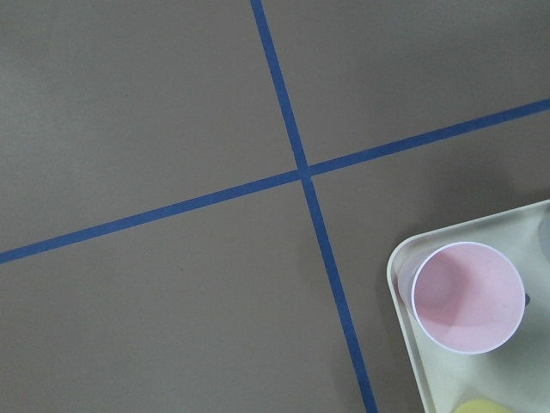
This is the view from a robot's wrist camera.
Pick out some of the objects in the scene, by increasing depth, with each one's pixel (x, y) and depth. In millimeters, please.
- pink plastic cup: [467, 298], 346 mm
- white tray: [516, 376], 352 mm

